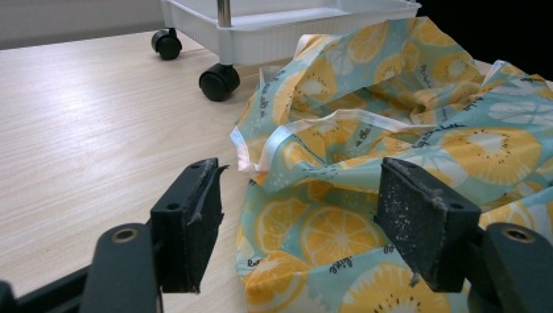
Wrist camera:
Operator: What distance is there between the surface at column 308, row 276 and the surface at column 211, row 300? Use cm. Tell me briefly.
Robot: Around 5.9 cm.
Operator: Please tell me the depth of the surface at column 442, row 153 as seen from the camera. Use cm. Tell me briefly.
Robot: It's roughly 16.5 cm from the lens.
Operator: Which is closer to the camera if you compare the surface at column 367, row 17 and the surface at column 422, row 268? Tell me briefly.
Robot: The surface at column 422, row 268 is closer to the camera.
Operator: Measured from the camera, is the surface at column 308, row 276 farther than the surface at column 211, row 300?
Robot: No
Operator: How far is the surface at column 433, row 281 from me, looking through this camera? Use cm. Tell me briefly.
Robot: Its depth is about 7.3 cm.
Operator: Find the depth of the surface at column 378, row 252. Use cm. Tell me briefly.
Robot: About 13.7 cm.
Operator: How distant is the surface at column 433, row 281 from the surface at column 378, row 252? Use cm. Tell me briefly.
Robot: Roughly 6.6 cm in a straight line.
